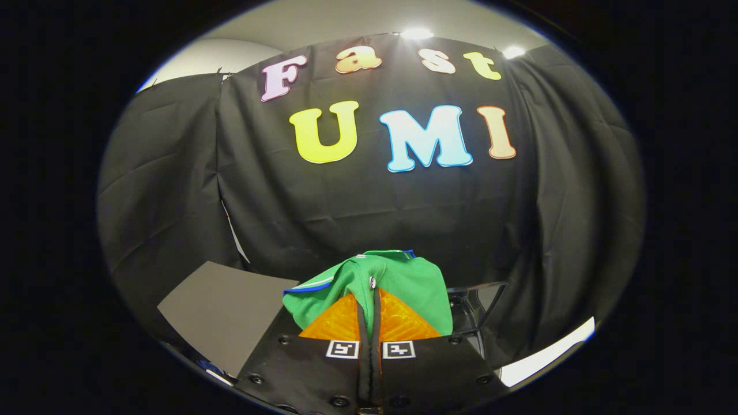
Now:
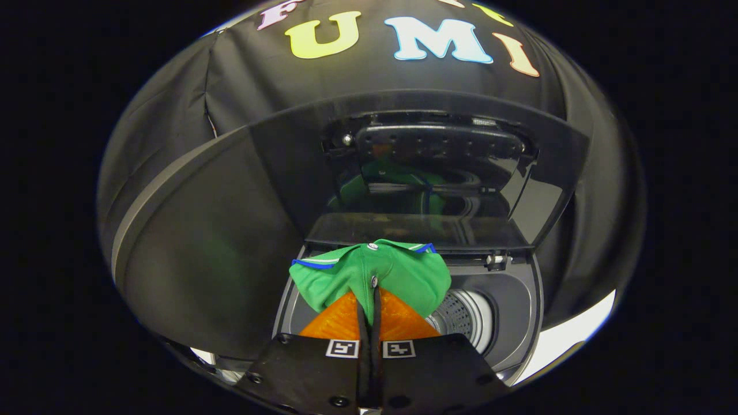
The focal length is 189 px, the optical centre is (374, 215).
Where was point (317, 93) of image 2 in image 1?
[323, 204]
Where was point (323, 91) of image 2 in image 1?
[328, 204]
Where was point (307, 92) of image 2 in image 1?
[314, 202]
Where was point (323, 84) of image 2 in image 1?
[327, 196]
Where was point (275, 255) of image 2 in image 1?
hidden
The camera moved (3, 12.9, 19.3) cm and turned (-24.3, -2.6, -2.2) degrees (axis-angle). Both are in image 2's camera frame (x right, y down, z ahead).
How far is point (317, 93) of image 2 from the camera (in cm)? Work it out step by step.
Match in image 1: (323, 204)
Lens distortion: too large to triangulate
Estimated depth ≈ 54.7 cm
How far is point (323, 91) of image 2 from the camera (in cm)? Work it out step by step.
Match in image 1: (328, 204)
Lens distortion: too large to triangulate
Estimated depth ≈ 54.4 cm
